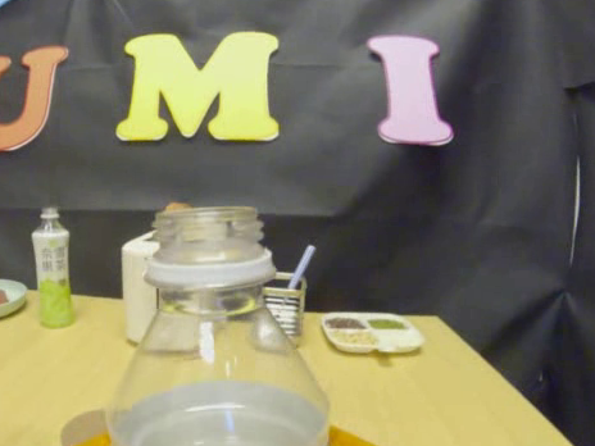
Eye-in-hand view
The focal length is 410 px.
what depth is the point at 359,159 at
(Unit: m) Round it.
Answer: 0.83 m
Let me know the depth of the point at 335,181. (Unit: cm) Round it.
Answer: 83 cm
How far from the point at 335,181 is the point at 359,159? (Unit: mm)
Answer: 74 mm
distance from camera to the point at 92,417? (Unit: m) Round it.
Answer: 0.34 m
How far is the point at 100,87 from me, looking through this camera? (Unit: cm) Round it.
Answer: 79 cm
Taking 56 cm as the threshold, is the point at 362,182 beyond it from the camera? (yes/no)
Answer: yes
